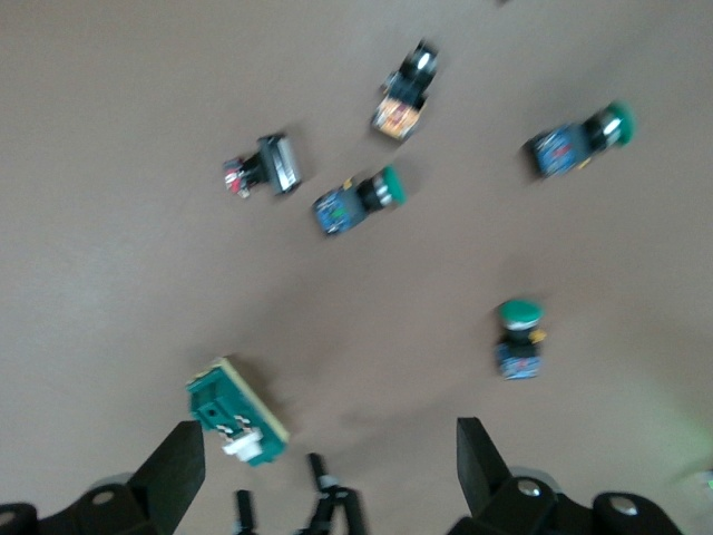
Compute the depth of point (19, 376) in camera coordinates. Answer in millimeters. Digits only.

464

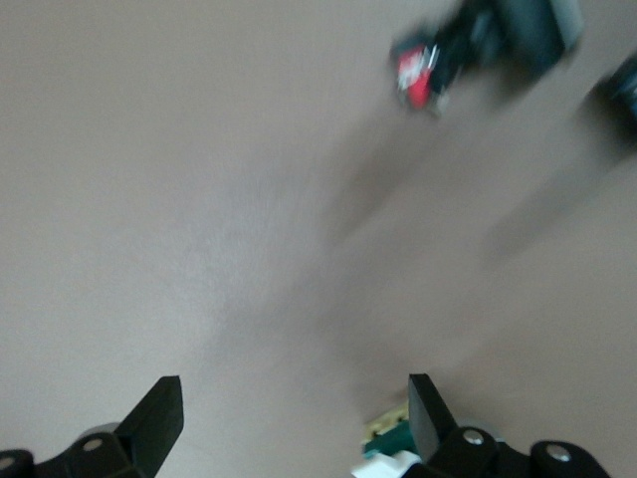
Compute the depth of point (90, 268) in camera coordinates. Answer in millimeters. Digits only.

258

